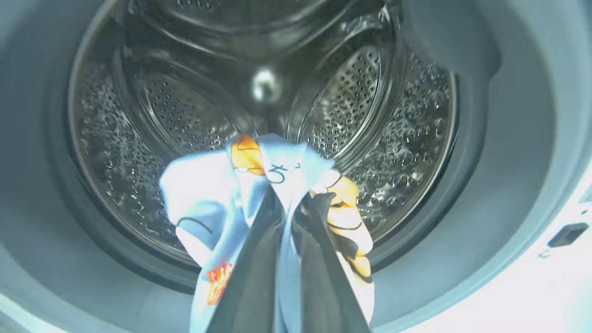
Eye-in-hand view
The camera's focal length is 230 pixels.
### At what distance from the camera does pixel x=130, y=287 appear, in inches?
7.6 in

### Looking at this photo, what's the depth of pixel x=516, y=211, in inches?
5.1 in

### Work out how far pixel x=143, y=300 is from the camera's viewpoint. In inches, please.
7.8 in

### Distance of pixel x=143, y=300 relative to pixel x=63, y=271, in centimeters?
7.9 cm

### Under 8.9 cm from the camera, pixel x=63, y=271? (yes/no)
no

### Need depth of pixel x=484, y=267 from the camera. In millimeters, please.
150 mm

